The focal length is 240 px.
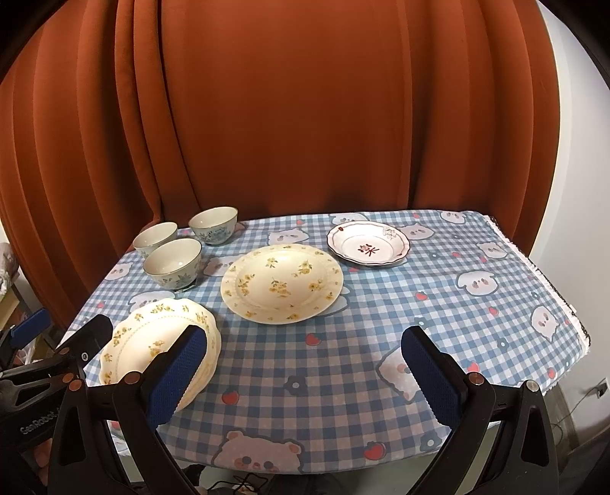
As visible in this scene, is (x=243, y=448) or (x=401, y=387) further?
(x=401, y=387)

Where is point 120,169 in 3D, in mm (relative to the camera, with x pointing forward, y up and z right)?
(525, 286, -569)

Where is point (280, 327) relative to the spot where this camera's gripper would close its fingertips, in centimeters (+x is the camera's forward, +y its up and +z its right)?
(22.0, -6.5, -3.6)

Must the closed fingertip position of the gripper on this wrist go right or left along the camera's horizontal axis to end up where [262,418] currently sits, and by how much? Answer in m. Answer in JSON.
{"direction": "left", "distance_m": 0.049}

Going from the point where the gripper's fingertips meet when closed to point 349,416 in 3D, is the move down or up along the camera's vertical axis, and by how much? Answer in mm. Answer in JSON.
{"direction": "down", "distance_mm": 146}

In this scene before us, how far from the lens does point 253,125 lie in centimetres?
49.9

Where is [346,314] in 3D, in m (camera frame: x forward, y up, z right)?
(0.364, -0.085, 0.069)

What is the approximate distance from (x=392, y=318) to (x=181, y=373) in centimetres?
33.4

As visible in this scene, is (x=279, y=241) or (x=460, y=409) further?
(x=279, y=241)

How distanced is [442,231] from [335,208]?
0.317m

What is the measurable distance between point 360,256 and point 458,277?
216 millimetres

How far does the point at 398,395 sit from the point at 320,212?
1.745 feet

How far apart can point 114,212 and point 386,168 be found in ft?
2.732

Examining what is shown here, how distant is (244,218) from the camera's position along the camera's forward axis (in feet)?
2.185

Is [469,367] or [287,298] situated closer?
[469,367]

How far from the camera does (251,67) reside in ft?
1.325

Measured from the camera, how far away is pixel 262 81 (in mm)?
430

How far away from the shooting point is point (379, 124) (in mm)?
498

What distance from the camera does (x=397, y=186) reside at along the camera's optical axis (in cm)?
60.7

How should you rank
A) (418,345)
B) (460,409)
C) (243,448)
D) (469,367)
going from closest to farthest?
(460,409), (418,345), (243,448), (469,367)

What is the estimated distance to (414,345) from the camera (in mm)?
93

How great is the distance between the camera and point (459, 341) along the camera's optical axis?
0.291 metres

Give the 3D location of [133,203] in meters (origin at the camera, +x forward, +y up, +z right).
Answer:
(0.613, 0.193, -0.561)

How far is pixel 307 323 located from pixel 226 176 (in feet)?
1.475

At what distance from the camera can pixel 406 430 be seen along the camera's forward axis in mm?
202

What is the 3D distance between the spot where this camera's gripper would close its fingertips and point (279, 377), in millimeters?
192

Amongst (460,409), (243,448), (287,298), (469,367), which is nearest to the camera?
(460,409)
